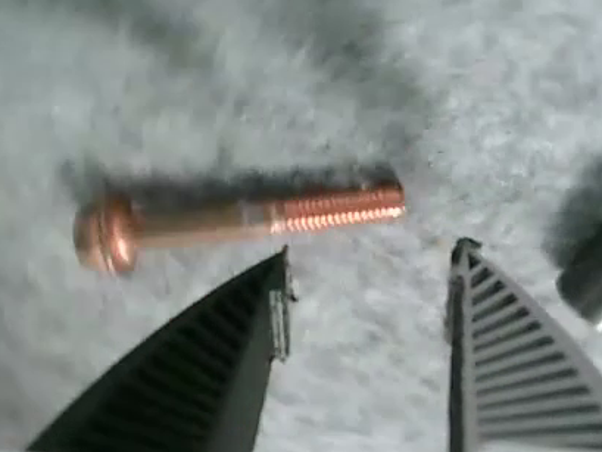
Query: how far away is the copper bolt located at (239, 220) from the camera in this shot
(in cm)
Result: 15.5
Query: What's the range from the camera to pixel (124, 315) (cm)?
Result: 17.9
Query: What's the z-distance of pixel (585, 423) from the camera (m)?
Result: 0.082
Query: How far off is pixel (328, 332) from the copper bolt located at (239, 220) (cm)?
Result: 4.2
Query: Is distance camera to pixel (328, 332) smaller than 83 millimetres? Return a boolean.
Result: False
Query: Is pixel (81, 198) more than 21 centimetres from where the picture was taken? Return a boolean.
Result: False
